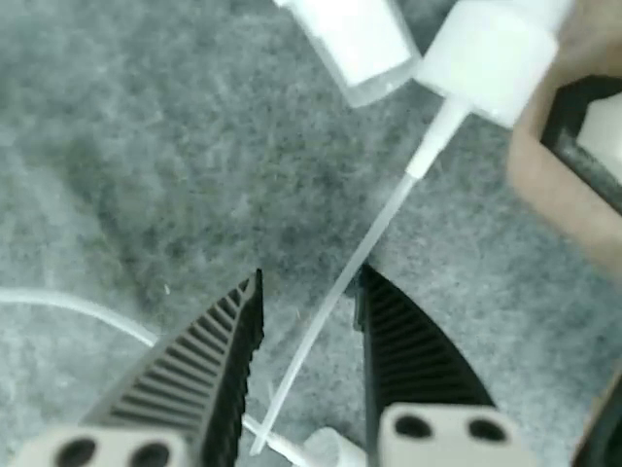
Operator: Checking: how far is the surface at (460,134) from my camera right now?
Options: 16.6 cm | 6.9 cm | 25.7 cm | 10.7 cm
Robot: 10.7 cm
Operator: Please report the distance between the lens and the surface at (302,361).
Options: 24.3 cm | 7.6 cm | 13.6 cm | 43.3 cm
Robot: 13.6 cm
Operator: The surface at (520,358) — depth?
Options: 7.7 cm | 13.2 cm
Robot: 13.2 cm
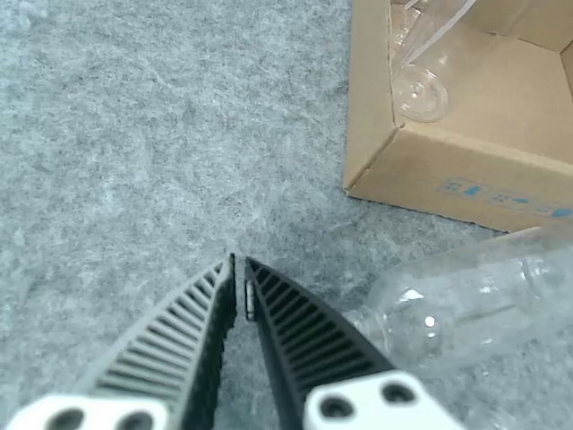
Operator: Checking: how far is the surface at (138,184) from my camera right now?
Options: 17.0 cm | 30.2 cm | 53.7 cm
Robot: 17.0 cm
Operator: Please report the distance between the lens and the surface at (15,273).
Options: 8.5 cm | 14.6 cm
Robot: 14.6 cm
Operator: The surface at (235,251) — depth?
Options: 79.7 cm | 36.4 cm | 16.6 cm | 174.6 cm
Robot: 16.6 cm
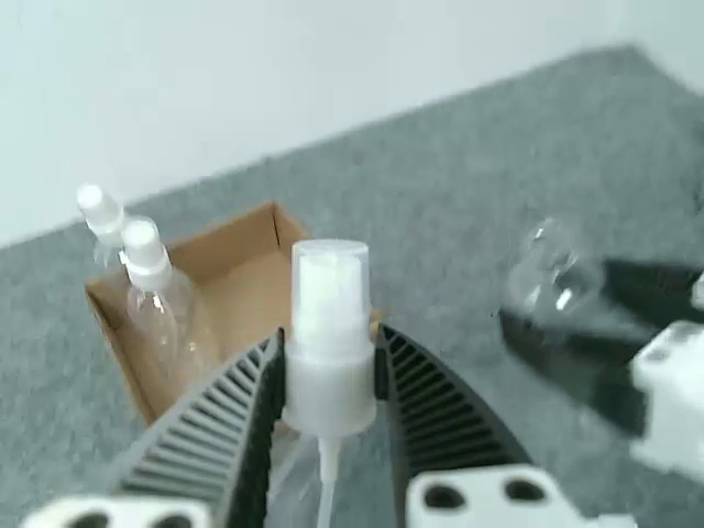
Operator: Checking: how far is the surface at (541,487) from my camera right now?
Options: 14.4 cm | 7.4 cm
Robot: 7.4 cm
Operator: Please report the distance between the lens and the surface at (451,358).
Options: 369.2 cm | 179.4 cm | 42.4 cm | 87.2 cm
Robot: 42.4 cm
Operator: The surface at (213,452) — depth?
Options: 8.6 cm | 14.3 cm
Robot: 8.6 cm
